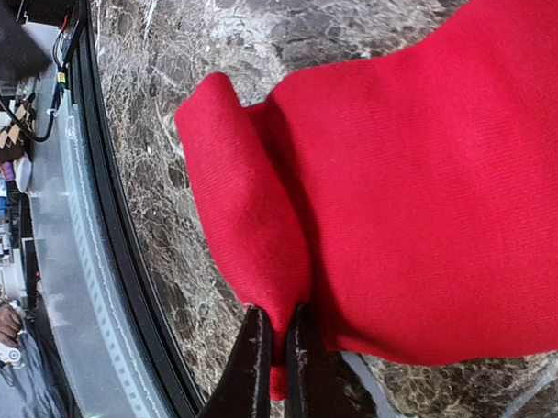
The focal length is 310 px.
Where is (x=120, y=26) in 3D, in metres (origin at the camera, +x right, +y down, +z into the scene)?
(-0.120, -0.140, 0.192)

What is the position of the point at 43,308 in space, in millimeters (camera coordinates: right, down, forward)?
(-610, 259, 631)

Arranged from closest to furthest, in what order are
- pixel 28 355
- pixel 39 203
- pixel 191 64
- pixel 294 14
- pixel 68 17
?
pixel 294 14 < pixel 191 64 < pixel 68 17 < pixel 39 203 < pixel 28 355

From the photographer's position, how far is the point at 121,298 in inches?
7.64

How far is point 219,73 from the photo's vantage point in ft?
0.262

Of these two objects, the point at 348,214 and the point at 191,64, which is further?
the point at 191,64

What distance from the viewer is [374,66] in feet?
0.220

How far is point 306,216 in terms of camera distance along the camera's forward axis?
8.0 centimetres

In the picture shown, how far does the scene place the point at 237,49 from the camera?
0.362 feet

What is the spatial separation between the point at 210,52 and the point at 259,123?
0.057 meters

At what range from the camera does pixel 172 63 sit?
0.140 metres

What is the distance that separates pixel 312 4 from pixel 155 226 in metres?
0.126

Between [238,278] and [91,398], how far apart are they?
41.6 centimetres

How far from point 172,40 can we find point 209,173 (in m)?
0.107

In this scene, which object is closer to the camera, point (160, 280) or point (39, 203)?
point (160, 280)

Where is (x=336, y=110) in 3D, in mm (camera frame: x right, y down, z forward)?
(14, -23, 71)

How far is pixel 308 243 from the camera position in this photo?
0.079 metres

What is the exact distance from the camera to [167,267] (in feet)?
0.488

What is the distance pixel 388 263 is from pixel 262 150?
0.135ft

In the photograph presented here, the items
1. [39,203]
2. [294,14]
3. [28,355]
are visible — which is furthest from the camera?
[28,355]

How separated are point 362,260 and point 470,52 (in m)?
0.052

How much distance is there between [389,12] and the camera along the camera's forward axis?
0.072m

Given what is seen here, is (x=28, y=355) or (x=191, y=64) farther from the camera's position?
(x=28, y=355)
